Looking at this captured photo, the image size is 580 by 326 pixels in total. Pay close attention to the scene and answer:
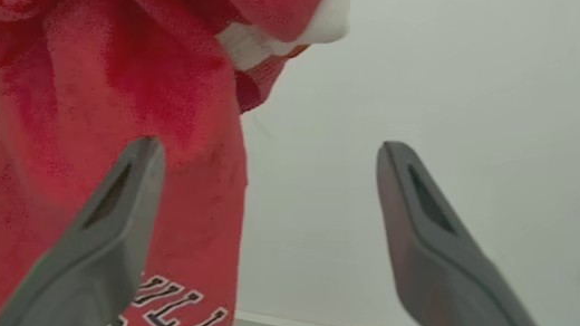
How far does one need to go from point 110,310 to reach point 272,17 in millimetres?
78

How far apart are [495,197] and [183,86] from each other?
1.653 ft

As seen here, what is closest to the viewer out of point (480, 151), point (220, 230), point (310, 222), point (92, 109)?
point (92, 109)

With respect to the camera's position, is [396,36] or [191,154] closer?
[191,154]

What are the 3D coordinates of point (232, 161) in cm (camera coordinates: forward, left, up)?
(16.4, 1.8, 0.1)

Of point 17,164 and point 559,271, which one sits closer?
point 17,164

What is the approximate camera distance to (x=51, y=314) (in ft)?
0.241

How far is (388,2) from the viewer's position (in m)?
0.531

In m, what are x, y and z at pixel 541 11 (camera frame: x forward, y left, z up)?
(0.483, -0.224, 0.136)

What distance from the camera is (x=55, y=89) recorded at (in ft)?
0.478

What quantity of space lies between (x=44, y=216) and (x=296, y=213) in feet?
1.815

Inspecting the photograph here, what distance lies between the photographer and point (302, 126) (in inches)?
25.00

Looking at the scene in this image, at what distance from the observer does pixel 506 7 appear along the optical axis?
19.40 inches

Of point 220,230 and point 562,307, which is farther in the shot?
point 562,307

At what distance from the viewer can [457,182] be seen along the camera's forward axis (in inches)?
23.30

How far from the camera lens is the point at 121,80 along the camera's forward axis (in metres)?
0.143

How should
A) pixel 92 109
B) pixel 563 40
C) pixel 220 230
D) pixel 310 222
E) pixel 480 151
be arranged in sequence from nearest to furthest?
pixel 92 109 → pixel 220 230 → pixel 563 40 → pixel 480 151 → pixel 310 222

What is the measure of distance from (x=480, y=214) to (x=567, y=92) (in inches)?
6.36

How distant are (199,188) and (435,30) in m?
0.424

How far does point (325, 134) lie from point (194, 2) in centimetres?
49.5

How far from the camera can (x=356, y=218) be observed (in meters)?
0.666

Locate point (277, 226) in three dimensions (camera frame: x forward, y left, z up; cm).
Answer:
(71.9, 1.9, -8.1)

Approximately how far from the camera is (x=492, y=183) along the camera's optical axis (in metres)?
0.578
